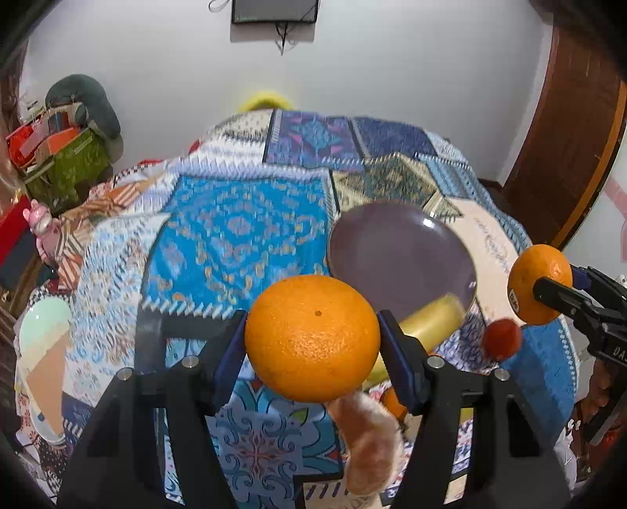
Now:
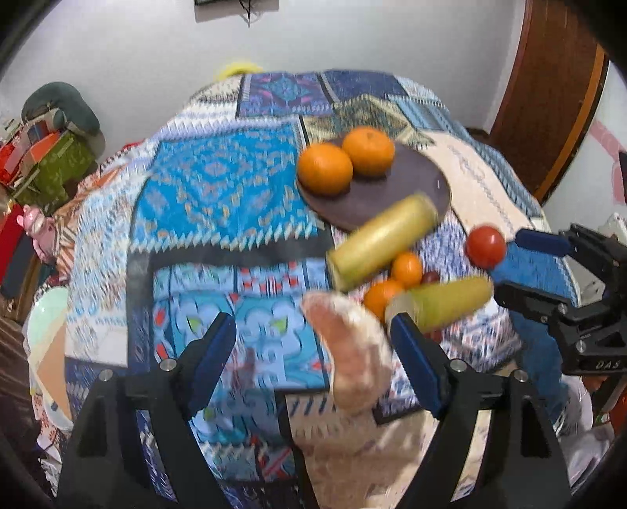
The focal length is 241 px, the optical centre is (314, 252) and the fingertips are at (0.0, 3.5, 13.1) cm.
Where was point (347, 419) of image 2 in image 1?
[356, 501]
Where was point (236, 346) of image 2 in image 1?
[257, 436]
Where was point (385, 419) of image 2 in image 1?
[389, 499]
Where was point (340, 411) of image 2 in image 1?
[351, 495]
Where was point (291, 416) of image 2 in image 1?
[307, 499]
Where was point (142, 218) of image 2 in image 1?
[155, 274]
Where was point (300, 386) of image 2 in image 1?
[317, 474]
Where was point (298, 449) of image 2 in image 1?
out of view
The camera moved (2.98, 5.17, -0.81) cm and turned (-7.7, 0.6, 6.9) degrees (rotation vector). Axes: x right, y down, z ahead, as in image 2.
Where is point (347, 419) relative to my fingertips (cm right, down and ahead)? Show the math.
Match in image 1: (356, 501)
Lens distortion: too large to triangulate
Estimated depth ~ 13.5 cm
Right of the camera ~ 2.2 cm
Down from the camera ~ 11.4 cm
Offset = (right, down, depth) - fingertips = (2.2, 11.4, 13.5) - (0.0, 3.5, 13.1) = (2.2, 7.9, 0.4) cm
Between the fingers? no
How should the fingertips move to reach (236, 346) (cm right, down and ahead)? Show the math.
Match in image 1: (257, 436)
Lens distortion: too large to triangulate
Estimated depth ~ 16.3 cm
Right of the camera ~ -5.8 cm
Down from the camera ~ 7.0 cm
Offset = (right, down, depth) - fingertips = (-5.8, 7.0, 16.3) - (0.0, 3.5, 13.1) = (-5.8, 3.5, 3.2) cm
Between the fingers? no
